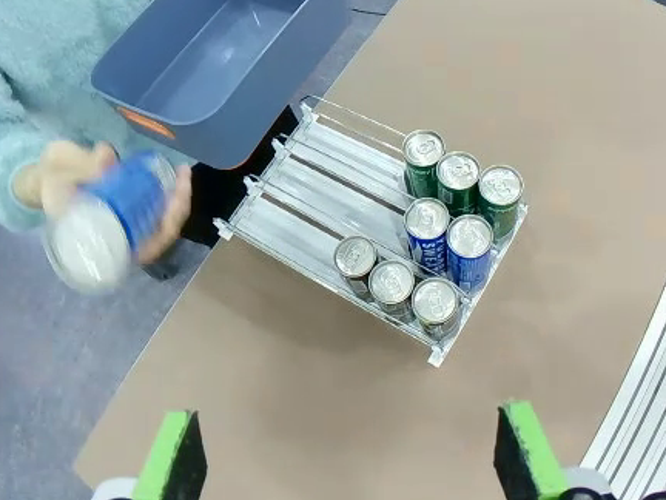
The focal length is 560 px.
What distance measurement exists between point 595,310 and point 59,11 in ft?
2.568

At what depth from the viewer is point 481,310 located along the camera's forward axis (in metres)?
0.706

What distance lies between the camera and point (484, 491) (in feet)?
2.048

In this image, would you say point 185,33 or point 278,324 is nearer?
point 185,33

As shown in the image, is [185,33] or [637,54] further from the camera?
[637,54]

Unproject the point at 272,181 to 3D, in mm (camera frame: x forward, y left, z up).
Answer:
(837, 93, 104)

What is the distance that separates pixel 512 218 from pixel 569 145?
0.207 metres

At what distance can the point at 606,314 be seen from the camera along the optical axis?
0.667 m

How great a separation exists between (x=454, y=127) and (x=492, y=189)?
229 millimetres

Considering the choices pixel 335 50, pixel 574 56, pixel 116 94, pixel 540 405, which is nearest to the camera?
pixel 116 94

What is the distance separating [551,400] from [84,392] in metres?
1.624

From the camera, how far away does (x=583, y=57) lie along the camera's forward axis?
31.80 inches

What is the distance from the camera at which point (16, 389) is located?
1.816m

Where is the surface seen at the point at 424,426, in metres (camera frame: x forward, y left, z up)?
(0.670, -0.115, -0.223)

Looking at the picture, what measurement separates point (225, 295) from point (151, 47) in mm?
360

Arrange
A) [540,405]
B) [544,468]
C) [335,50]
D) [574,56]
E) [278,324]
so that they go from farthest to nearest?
[335,50]
[574,56]
[278,324]
[540,405]
[544,468]

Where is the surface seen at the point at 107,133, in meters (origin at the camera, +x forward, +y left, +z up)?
(0.724, 0.317, 0.162)

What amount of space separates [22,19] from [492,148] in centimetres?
66.4

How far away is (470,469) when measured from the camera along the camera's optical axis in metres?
0.638

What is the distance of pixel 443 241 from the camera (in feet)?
2.025

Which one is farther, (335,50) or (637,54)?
(335,50)

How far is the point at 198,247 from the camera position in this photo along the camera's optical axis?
1.864 meters

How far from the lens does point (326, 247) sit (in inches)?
30.69
